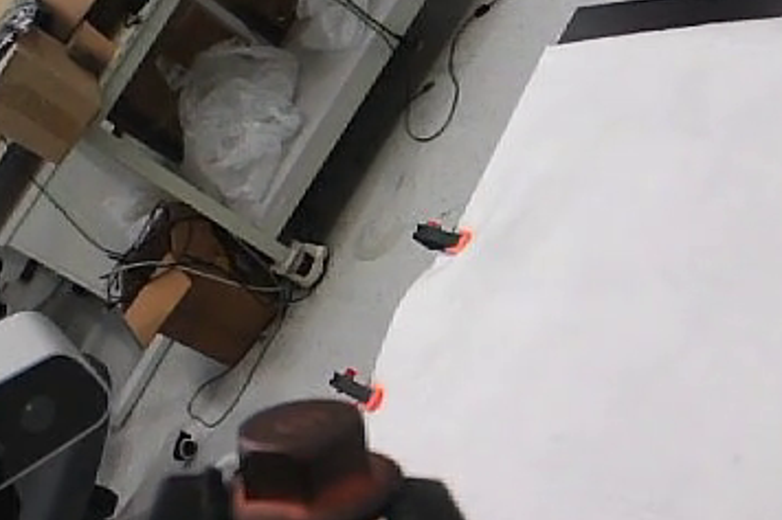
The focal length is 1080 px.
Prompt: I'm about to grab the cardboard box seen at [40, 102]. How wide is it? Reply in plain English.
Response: Close to 0.21 m.

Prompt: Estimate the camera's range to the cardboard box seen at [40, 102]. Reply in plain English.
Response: About 2.28 m.

